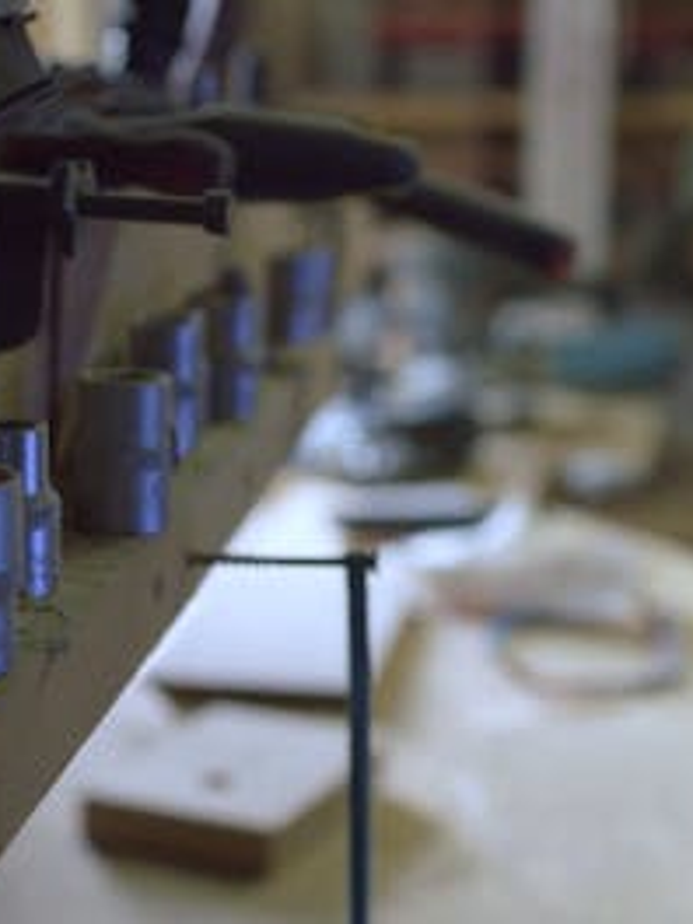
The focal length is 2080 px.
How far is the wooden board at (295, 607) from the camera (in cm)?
175.8
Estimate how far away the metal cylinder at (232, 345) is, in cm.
106.1
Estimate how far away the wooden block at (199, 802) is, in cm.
135.7
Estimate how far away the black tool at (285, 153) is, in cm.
90.8
